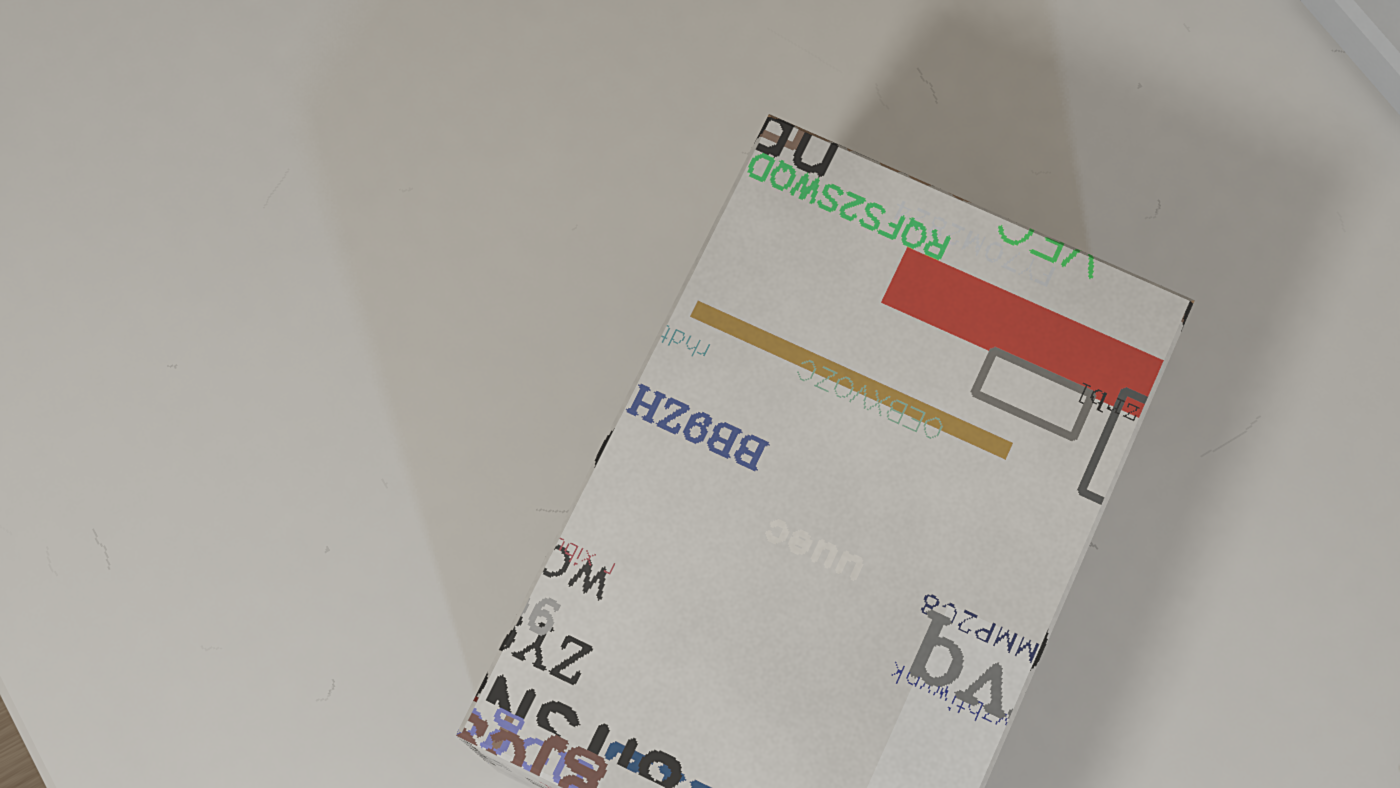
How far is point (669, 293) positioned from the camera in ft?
1.30

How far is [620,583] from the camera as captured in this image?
313 millimetres

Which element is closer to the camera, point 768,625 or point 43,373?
point 768,625

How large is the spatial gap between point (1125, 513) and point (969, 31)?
10.5cm

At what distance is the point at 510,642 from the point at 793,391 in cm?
6.0

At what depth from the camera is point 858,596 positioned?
0.31 metres

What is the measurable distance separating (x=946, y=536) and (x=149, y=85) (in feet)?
0.65

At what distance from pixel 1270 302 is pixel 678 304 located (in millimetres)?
136

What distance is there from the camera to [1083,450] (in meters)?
0.32

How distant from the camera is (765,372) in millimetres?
322

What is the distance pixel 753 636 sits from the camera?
31.1 centimetres

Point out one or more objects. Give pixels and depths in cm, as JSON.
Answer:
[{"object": "box", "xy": [831, 496], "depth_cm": 31.7}]

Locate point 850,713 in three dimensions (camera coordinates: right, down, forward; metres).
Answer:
(0.023, 0.049, 0.308)

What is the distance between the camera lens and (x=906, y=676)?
30.9 centimetres

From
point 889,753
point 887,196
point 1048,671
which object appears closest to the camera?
point 889,753

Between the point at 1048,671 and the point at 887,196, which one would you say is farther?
the point at 1048,671

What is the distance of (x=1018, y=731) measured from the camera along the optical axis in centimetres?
37.4

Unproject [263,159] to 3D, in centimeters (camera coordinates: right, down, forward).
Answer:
(-8.8, -4.7, 40.5)
